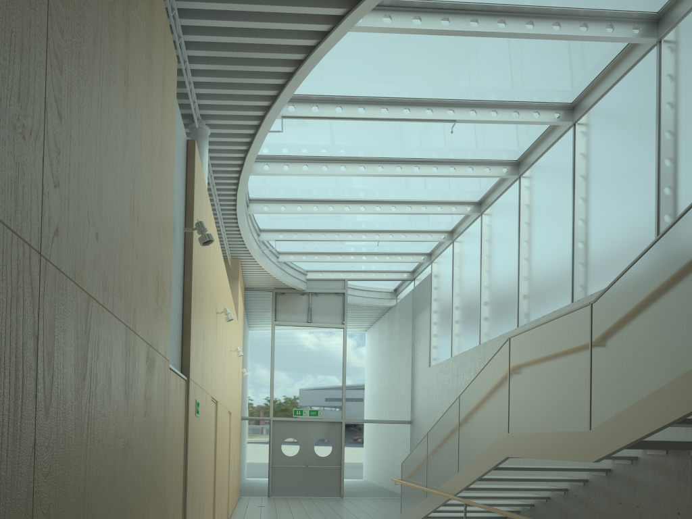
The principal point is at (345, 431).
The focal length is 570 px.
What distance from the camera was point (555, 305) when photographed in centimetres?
823

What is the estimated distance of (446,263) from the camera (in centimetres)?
1337

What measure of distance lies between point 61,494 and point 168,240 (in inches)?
93.4

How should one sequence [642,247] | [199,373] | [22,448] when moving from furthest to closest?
[642,247] > [199,373] > [22,448]

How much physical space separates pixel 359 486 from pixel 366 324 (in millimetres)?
4514

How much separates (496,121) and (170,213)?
5.69 metres

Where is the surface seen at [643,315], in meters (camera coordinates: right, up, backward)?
(2.00, 0.78, -3.87)

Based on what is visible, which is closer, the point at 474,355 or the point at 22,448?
the point at 22,448

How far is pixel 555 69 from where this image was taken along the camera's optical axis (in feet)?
22.8

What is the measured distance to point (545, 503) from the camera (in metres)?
8.33

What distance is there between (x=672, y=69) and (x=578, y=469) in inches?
170

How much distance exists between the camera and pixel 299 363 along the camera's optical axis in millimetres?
15783

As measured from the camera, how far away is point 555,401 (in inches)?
197

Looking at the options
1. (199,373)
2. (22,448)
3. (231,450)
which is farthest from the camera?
(231,450)

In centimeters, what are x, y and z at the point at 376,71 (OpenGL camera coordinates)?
(36, 426, -679)

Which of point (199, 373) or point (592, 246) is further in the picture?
point (592, 246)

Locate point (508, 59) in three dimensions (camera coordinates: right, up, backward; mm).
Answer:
(1897, 4336, -6700)

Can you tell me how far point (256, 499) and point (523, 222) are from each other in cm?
915

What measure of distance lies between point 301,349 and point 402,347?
9.32ft

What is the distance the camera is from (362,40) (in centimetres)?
623

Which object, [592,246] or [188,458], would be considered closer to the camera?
[188,458]

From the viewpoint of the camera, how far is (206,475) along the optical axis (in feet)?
21.3

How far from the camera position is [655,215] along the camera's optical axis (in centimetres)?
615
